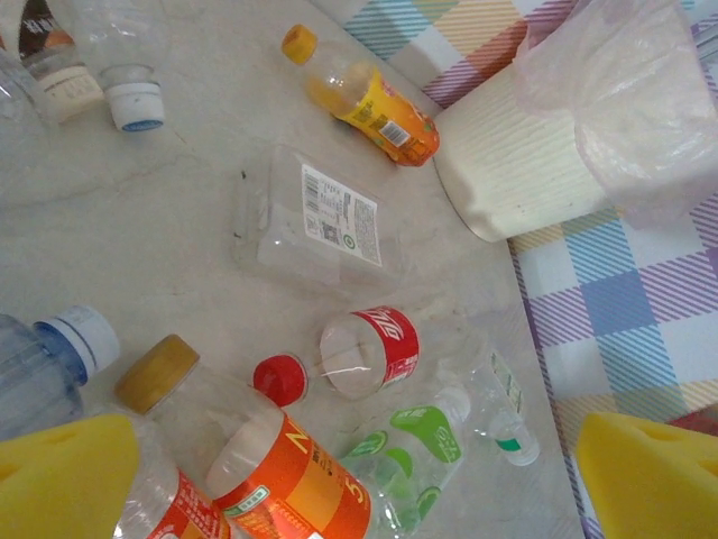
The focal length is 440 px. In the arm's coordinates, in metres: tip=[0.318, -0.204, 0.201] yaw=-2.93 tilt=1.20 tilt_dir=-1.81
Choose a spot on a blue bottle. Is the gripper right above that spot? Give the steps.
Blue bottle: pixel (51, 358)
Spot straight below the gripper: (52, 489)
Gap right in the image: about -0.029 m
Gap up in the image: about 0.042 m
Image right, in the arm's axes = (cos(yaw), sin(yaw)) = (cos(-2.93), sin(-2.93)) = (-0.978, -0.210)
Image up, in the arm's axes = (-sin(yaw), cos(yaw)) = (0.210, -0.978)
Move = gap right * image right + gap up * image up = -0.029 * (-0.978, -0.210) + 0.042 * (0.210, -0.978) = (0.037, -0.035) m
Goal = tip + move = (0.318, -0.204) + (0.037, -0.035) = (0.355, -0.239) m
Distance to move = sqrt(0.037^2 + (-0.035)^2) = 0.051 m
Lined up (within 0.02 m)? 0.051 >= 0.02, so no
